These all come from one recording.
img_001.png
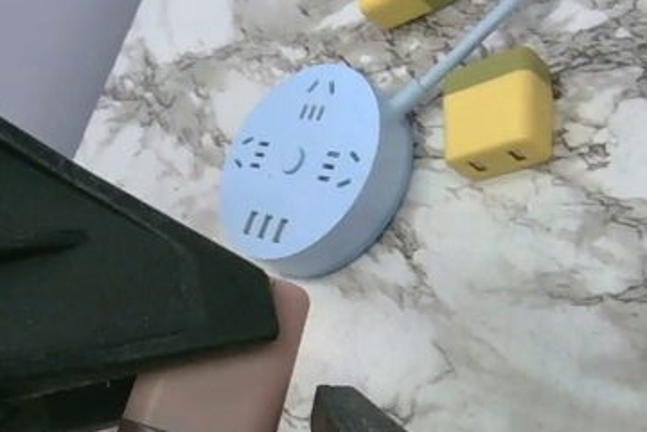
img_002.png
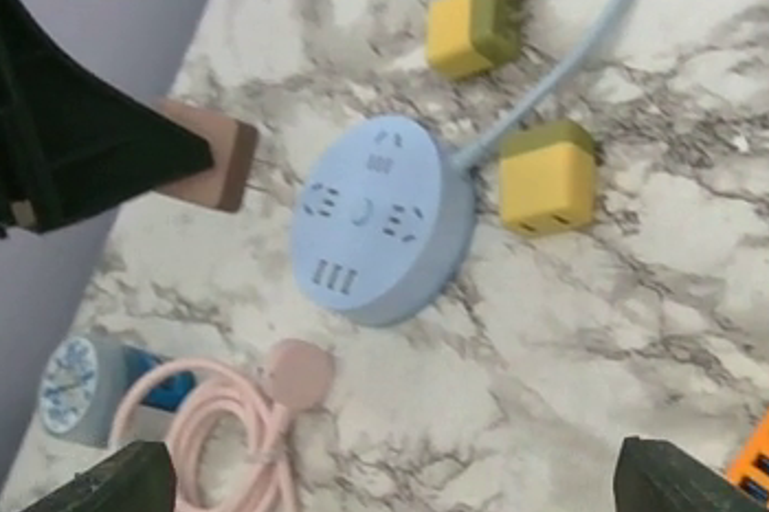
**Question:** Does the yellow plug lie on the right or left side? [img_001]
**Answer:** Right.

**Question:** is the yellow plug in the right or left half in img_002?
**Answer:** Right.

